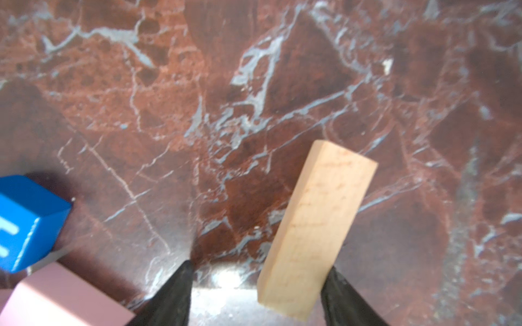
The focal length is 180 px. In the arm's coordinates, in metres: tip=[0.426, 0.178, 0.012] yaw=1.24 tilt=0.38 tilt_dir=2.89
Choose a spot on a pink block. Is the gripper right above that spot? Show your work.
Pink block: pixel (53, 298)
Where the gripper would land: (252, 265)
Offset right in the image ≈ -0.092 m
Offset up in the image ≈ -0.006 m
Image right, in the arm's axes = (cos(yaw), sin(yaw)) = (cos(1.24), sin(1.24)) = (0.325, 0.946)
Image up, in the arm's axes = (-sin(yaw), cos(yaw)) = (-0.946, 0.325)
Move = offset right × image right + offset up × image up = -0.092 × (0.325, 0.946) + (-0.006) × (-0.946, 0.325) = (-0.024, -0.089) m
Goal = tip + move = (0.426, 0.178) + (-0.024, -0.089) = (0.402, 0.089) m
Distance to move = √((-0.024)² + (-0.089)²) = 0.092 m
Lined up (within 0.02 m)? 0.092 ≥ 0.02, so no
